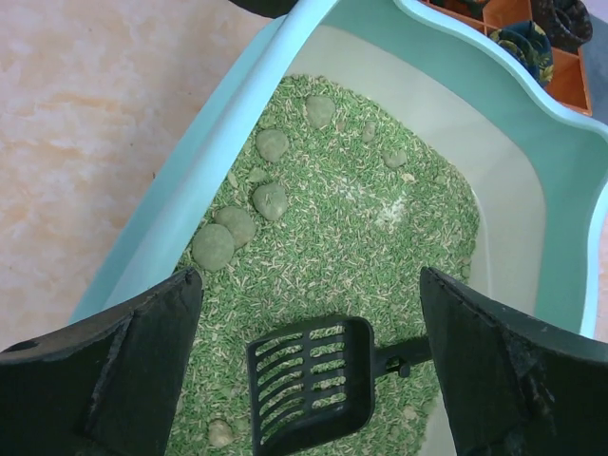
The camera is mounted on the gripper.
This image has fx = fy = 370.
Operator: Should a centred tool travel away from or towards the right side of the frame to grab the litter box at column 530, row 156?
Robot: towards
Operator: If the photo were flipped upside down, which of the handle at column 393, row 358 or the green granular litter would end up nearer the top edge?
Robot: the handle
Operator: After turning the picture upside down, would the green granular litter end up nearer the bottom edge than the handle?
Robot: yes
